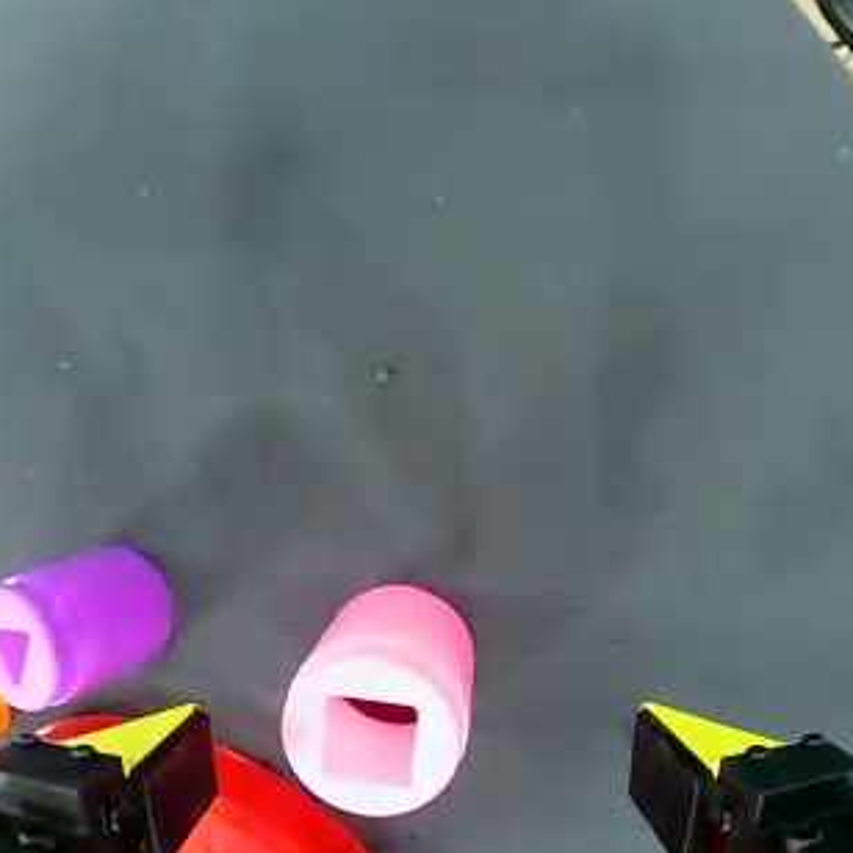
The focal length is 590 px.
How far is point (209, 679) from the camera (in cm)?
15.3
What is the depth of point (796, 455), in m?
0.14
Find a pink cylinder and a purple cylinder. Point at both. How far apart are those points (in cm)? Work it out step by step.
Pink cylinder: at (375, 724), depth ≈ 10.2 cm
Purple cylinder: at (73, 624), depth ≈ 11.3 cm
Difference in the image plane ≈ 7.3 cm
Depth difference = 11.3 - 10.2 = 1.1 cm
Straight-line distance = sqrt(difference in the image plane^2 + depth difference^2) = sqrt(7.3^2 + 1.1^2) = 7.4 cm
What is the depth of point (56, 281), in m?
0.15
